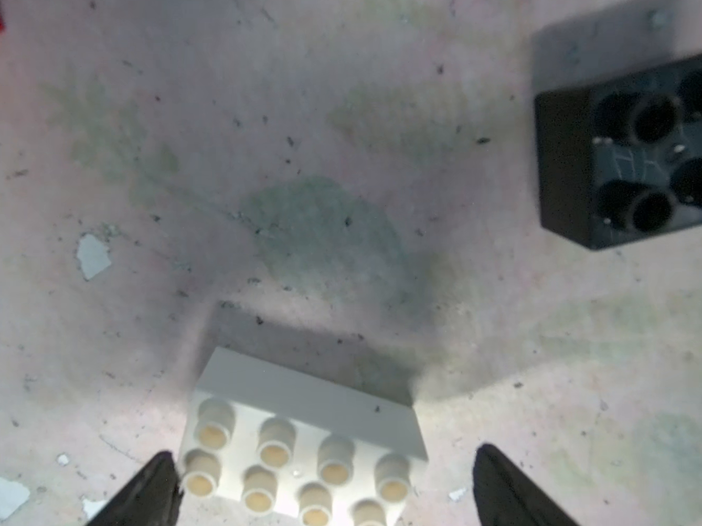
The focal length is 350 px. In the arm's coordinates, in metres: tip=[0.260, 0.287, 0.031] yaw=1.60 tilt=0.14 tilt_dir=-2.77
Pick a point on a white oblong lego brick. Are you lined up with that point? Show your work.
White oblong lego brick: at (301, 452)
Where the gripper would land: (320, 460)
Offset right in the picture ~ -0.005 m
Offset up in the picture ~ 0.005 m
Picture right, in the arm's axes = (cos(yaw), sin(yaw)) = (cos(1.60), sin(1.60)) = (-0.029, 1.000)
Picture up, in the arm's axes = (-sin(yaw), cos(yaw)) = (-1.000, -0.029)
Move = offset right * picture right + offset up * picture up = -0.005 * (-0.029, 1.000) + 0.005 * (-1.000, -0.029) = (-0.005, -0.005) m
New position = tip + move = (0.260, 0.287) + (-0.005, -0.005) = (0.255, 0.282) m
Length of the move = sqrt((-0.005)**2 + (-0.005)**2) = 0.007 m
Lined up (within 0.02 m)? 0.007 < 0.02, so yes
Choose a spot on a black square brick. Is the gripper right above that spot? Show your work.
Black square brick: at (649, 147)
Where the gripper would land: (320, 460)
Offset right in the picture ~ 0.062 m
Offset up in the picture ~ 0.076 m
Picture right, in the arm's axes = (cos(yaw), sin(yaw)) = (cos(1.60), sin(1.60)) = (-0.029, 1.000)
Picture up, in the arm's axes = (-sin(yaw), cos(yaw)) = (-1.000, -0.029)
Move = offset right * picture right + offset up * picture up = 0.062 * (-0.029, 1.000) + 0.076 * (-1.000, -0.029) = (-0.078, 0.060) m
New position = tip + move = (0.260, 0.287) + (-0.078, 0.060) = (0.182, 0.347) m
Length of the move = sqrt((-0.078)**2 + 0.060**2) = 0.098 m
Lined up (within 0.02 m)? 0.098 >= 0.02, so no
